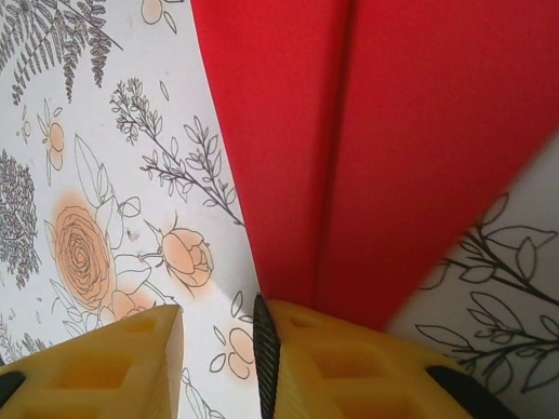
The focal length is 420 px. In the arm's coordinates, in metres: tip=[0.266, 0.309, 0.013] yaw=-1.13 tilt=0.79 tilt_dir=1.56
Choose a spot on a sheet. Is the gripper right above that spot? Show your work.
Sheet: at (40, 92)
Spot straight below the gripper: (247, 308)
Offset right in the image ≈ -0.097 m
Offset up in the image ≈ 0.055 m
Image right, in the arm's axes = (cos(yaw), sin(yaw)) = (cos(-1.13), sin(-1.13)) = (0.427, -0.904)
Image up, in the arm's axes = (-sin(yaw), cos(yaw)) = (0.904, 0.427)
Move = offset right × image right + offset up × image up = -0.097 × (0.427, -0.904) + 0.055 × (0.904, 0.427) = (0.008, 0.111) m
Target = tip + move = (0.266, 0.309) + (0.008, 0.111) = (0.274, 0.420) m
Distance to move = √(0.008² + 0.111²) = 0.111 m
Lined up (within 0.02 m)? 0.111 ≥ 0.02, so no
